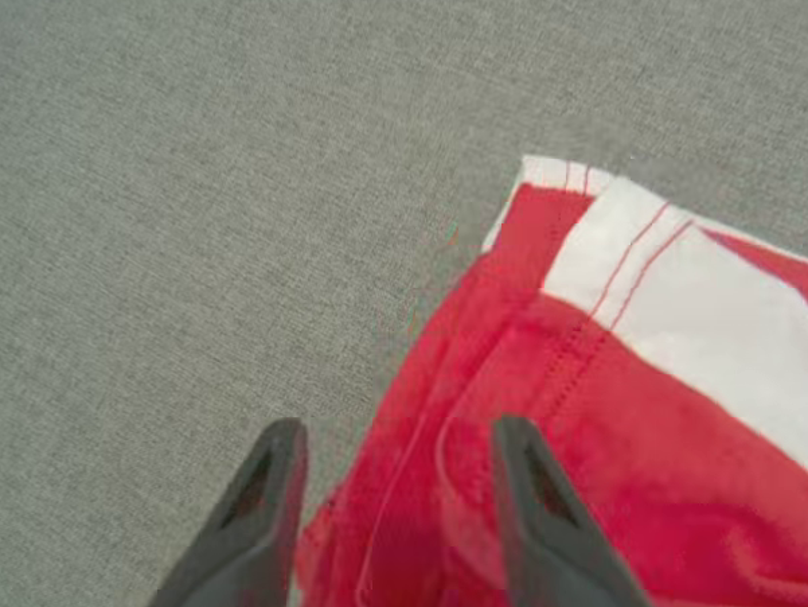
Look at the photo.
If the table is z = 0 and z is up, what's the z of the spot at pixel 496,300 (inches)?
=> 2.1 in
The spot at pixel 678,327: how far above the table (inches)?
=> 2.0 in
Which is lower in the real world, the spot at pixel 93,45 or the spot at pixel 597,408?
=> The spot at pixel 93,45
